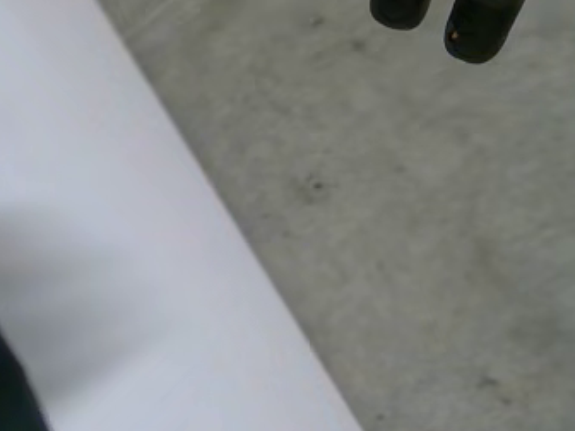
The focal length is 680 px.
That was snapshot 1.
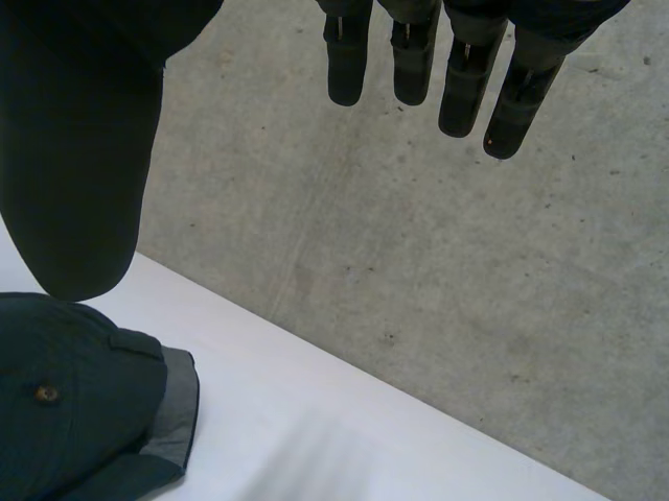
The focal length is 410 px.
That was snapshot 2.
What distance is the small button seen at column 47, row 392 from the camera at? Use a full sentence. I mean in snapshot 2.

The small button seen at column 47, row 392 sits 29.7 cm from the camera.

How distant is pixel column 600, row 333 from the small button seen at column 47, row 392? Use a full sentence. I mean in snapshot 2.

The vector from the small button seen at column 47, row 392 to pixel column 600, row 333 has a length of 68.0 cm.

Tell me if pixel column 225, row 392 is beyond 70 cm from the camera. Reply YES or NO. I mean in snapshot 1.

NO.

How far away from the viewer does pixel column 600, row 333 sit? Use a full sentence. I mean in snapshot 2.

The camera's distance to pixel column 600, row 333 comes out to 60.4 cm.

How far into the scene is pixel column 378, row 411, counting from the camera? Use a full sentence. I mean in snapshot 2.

The camera depth at pixel column 378, row 411 is 60.4 cm.

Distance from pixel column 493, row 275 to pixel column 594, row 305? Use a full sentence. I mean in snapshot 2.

As the crow flies, pixel column 594, row 305 to pixel column 493, row 275 is 14.7 cm.

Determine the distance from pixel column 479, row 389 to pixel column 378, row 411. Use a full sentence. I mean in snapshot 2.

The distance of pixel column 479, row 389 from pixel column 378, row 411 is about 17.8 cm.

